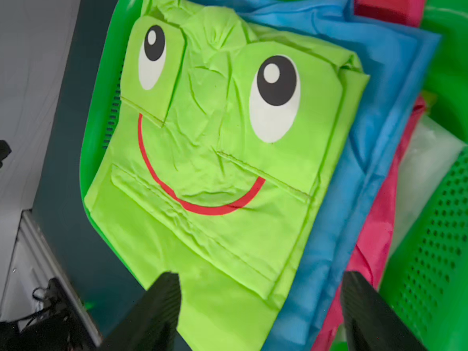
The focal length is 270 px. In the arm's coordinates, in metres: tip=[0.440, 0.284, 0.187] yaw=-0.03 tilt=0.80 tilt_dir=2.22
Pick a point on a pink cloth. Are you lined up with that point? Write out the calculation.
Pink cloth: pixel (374, 242)
Going straight down, the gripper lands at: (324, 244)
Offset right in the image ≈ 0.024 m
Offset up in the image ≈ -0.001 m
Image right, in the arm's axes = (cos(yaw), sin(yaw)) = (cos(-0.03), sin(-0.03)) = (1.000, -0.030)
Image up, in the arm's axes = (-sin(yaw), cos(yaw)) = (0.030, 1.000)
Move = offset right × image right + offset up × image up = 0.024 × (1.000, -0.030) + (-0.001) × (0.030, 1.000) = (0.024, -0.002) m
New position = tip + move = (0.440, 0.284) + (0.024, -0.002) = (0.464, 0.282) m
Length of the move = √(0.024² + (-0.002)²) = 0.024 m
Lined up (within 0.02 m)? 0.024 ≥ 0.02, so no
